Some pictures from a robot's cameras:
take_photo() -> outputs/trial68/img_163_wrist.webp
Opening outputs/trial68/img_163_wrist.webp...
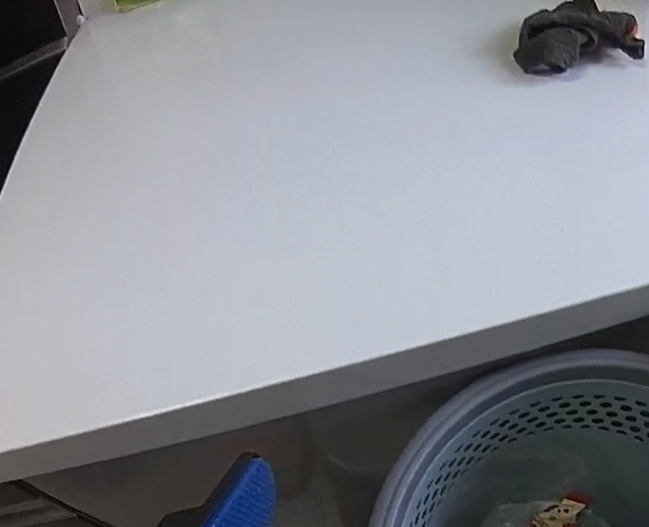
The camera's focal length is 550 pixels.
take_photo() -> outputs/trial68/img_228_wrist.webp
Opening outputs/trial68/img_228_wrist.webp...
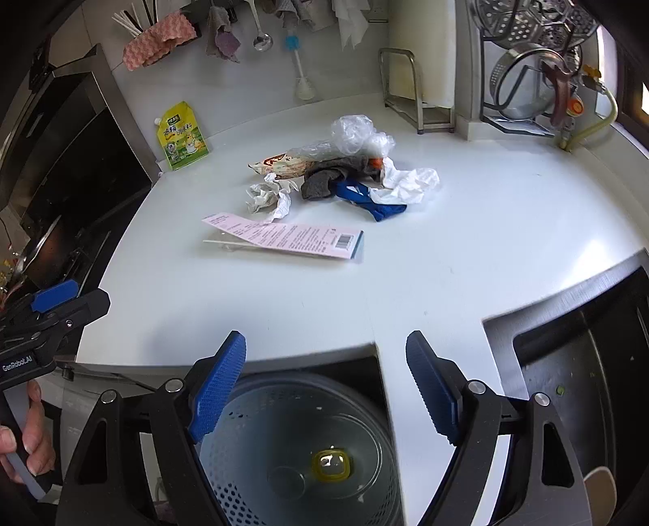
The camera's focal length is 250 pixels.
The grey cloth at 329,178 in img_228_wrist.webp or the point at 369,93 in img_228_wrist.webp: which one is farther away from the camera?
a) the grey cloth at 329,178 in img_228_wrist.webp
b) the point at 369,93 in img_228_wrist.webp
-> b
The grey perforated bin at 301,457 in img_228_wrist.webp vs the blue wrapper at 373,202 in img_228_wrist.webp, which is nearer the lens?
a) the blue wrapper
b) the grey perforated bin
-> a
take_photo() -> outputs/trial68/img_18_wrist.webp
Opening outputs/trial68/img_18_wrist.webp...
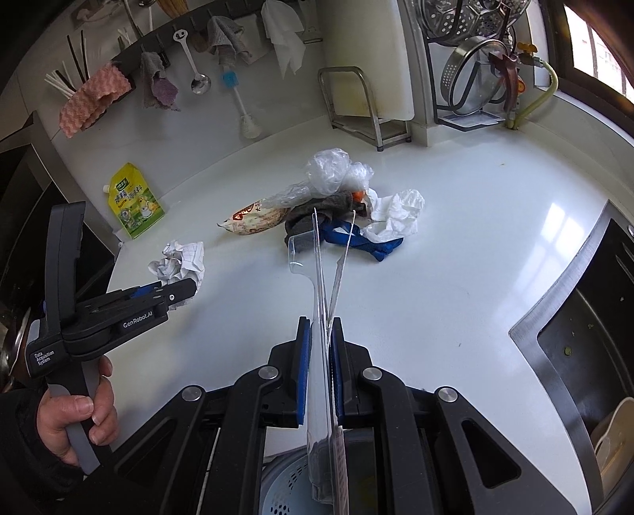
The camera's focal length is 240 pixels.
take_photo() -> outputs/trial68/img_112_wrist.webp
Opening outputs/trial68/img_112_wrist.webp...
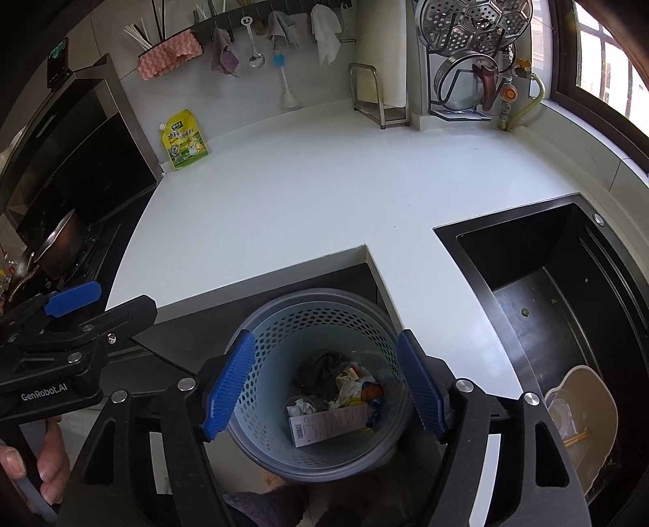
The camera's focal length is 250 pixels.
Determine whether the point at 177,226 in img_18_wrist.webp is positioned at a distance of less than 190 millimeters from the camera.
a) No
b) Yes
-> a
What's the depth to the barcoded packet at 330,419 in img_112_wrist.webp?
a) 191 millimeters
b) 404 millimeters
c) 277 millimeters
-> b
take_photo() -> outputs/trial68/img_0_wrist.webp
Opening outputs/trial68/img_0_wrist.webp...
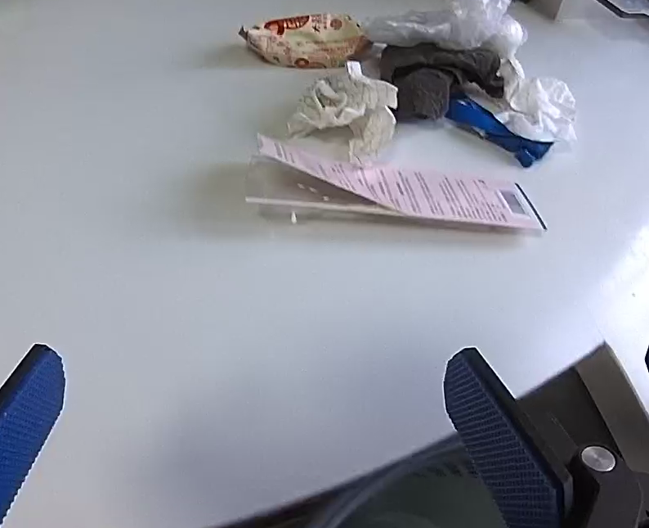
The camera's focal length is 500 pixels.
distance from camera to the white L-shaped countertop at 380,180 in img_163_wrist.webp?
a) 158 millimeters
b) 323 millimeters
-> b
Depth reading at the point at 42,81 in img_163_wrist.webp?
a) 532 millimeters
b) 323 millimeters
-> a
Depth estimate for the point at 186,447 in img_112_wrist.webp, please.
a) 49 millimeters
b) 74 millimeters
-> a
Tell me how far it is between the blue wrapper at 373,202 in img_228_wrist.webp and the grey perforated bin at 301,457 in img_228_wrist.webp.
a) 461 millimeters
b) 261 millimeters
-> a
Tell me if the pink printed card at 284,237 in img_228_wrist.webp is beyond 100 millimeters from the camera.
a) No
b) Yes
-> b
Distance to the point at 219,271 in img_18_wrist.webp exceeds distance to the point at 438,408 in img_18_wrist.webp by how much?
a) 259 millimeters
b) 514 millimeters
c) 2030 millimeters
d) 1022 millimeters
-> a
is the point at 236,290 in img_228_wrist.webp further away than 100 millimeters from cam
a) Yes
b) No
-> a
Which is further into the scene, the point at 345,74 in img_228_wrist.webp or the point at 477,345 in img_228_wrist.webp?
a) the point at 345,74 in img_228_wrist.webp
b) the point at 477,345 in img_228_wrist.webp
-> a
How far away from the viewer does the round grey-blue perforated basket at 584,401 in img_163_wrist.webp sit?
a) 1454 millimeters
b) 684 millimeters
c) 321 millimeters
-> c
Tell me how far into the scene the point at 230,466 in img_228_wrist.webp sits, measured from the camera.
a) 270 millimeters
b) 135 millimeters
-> a
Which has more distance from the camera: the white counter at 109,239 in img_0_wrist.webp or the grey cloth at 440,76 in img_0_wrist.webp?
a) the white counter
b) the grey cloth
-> b
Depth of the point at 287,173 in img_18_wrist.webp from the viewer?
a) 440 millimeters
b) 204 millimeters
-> a
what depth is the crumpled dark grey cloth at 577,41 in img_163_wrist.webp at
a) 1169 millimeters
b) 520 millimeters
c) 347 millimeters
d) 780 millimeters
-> c
